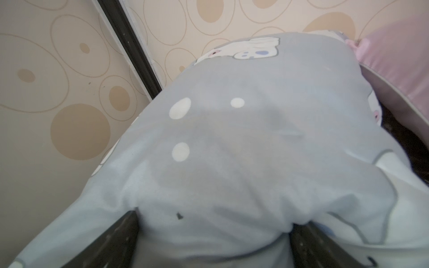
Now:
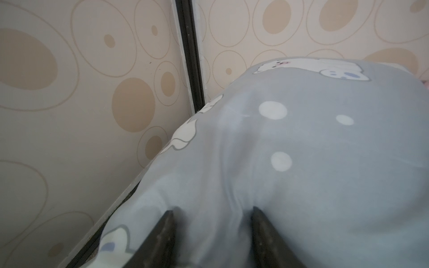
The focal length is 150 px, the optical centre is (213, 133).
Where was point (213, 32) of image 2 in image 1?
[154, 33]
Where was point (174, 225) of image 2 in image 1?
moved
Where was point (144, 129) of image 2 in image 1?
[102, 152]
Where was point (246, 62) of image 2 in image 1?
[196, 57]
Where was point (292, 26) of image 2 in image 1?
[228, 11]
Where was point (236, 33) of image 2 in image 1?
[177, 29]
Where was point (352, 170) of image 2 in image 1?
[212, 191]
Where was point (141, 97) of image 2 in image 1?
[88, 122]
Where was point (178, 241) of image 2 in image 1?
moved
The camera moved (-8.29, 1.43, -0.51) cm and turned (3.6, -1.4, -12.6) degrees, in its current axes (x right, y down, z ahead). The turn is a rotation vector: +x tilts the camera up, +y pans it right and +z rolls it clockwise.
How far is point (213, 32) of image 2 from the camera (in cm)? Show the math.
Same point in image 1: (154, 33)
Lens distortion: small, but non-square pixels can throw off triangulation
Depth ≈ 38.1 cm
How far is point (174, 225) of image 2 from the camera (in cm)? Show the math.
Same point in image 1: it moved, so can't triangulate
Depth ≈ 8.1 cm
